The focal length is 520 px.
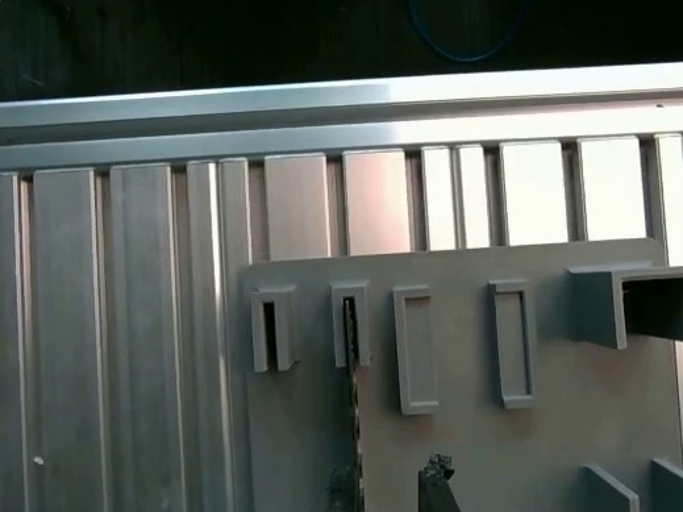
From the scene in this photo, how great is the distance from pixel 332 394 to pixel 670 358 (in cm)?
16.6

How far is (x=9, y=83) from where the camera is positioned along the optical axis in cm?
109.5

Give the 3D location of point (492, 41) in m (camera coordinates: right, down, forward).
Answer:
(0.309, -0.438, 1.060)

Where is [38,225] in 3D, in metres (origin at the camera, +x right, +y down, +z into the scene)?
(-0.153, -0.015, 0.264)

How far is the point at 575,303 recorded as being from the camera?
0.248 metres

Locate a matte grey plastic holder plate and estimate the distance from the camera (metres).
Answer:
(546,453), 0.249 metres

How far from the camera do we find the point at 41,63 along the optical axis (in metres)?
1.093

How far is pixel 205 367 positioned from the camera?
25.8cm

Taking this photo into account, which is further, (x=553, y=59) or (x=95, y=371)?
(x=553, y=59)

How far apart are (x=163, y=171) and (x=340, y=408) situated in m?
0.147

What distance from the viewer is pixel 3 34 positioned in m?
1.104

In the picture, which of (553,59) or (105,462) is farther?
(553,59)

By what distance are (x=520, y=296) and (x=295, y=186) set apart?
12.1 centimetres

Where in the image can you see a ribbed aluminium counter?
[87,374]

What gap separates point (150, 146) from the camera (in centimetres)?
26.4

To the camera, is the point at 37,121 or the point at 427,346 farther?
the point at 37,121

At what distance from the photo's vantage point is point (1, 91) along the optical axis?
43.15 inches

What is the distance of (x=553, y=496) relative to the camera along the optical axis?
248mm

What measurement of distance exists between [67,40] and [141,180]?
103.8 centimetres
